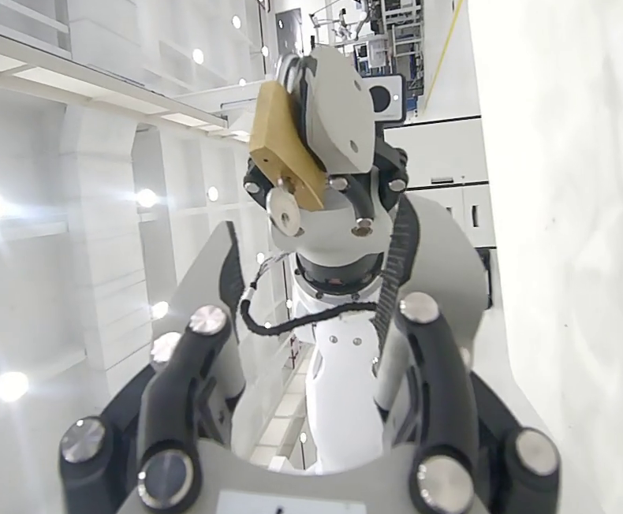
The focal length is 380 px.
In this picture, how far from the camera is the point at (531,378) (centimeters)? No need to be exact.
52 cm
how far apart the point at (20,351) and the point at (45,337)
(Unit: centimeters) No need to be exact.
29 cm
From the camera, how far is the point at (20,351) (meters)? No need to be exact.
3.13 m
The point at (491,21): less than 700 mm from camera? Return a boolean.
true
